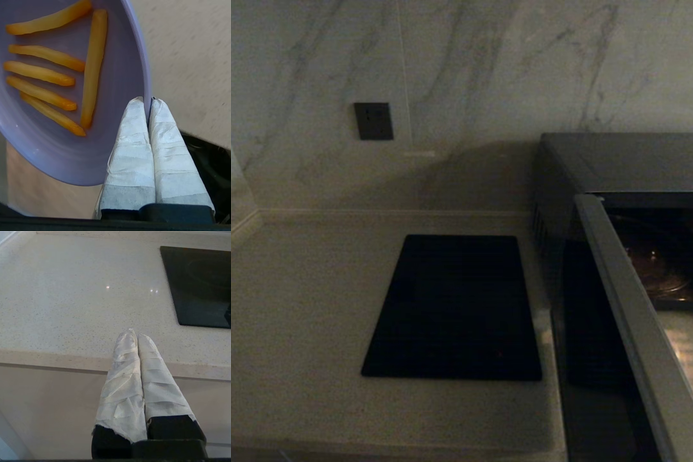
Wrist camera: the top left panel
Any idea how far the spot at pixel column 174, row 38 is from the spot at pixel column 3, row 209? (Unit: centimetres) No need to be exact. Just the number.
52
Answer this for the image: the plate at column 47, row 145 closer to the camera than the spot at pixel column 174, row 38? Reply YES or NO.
YES.
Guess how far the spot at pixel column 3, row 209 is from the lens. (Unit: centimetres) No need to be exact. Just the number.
49
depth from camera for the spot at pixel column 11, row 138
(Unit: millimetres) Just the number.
216
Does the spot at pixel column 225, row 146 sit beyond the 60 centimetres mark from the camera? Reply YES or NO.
NO.
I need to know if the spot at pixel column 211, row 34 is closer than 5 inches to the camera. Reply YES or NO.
NO.
